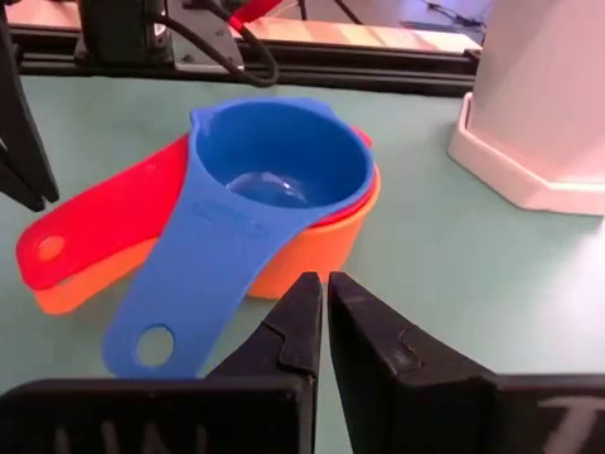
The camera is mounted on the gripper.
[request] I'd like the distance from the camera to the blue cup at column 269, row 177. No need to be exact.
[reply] roughly 203mm
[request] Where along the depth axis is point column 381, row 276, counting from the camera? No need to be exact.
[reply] roughly 207mm
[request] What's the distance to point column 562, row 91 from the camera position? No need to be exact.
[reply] roughly 224mm
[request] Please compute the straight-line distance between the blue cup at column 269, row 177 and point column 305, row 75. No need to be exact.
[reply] roughly 148mm
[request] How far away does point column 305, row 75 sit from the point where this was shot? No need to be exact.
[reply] roughly 318mm
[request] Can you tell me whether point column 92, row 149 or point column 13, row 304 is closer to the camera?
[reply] point column 13, row 304
